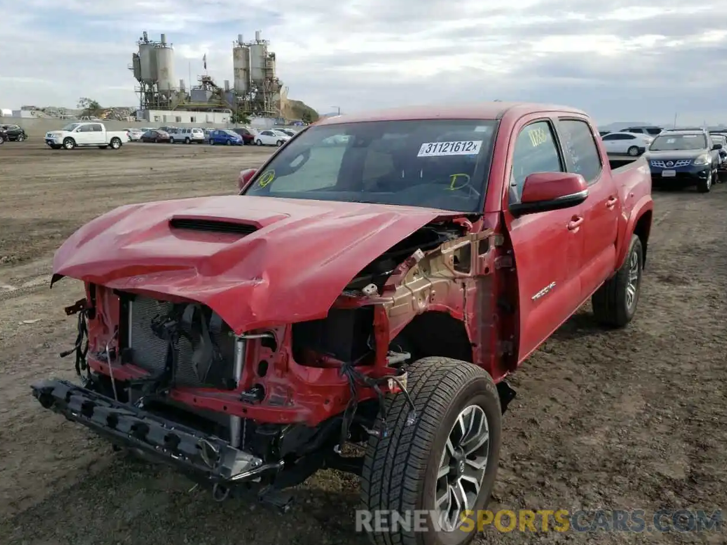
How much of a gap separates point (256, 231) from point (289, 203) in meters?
0.85

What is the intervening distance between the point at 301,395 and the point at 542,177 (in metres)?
1.72

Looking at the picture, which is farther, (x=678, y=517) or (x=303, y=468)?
(x=678, y=517)

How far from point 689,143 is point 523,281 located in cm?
1772

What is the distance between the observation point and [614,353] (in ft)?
16.9

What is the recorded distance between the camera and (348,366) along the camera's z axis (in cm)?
247

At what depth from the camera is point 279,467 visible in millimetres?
2404

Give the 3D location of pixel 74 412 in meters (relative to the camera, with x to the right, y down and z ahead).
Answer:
(-1.22, 0.59, 2.70)

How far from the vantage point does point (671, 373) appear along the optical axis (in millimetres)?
4729

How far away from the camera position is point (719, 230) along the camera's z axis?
1128 cm

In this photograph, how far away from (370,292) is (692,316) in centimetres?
481

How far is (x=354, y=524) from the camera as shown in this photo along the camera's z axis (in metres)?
2.97

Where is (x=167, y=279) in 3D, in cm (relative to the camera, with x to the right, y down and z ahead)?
(-73, 3, 238)

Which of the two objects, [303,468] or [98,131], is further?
[98,131]

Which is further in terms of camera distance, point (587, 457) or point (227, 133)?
point (227, 133)

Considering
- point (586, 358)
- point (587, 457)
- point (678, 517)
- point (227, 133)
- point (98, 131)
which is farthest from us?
point (227, 133)

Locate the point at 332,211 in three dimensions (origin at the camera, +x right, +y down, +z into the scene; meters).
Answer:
(-0.15, -0.29, 3.00)

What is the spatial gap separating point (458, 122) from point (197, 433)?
93.7 inches

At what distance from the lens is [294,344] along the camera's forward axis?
2.59m

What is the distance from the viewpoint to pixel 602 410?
13.6 ft

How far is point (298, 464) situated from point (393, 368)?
21.1 inches

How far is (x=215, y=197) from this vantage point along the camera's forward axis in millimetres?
3564

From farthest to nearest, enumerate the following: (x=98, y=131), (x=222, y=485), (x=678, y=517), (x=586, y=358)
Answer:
(x=98, y=131), (x=586, y=358), (x=678, y=517), (x=222, y=485)
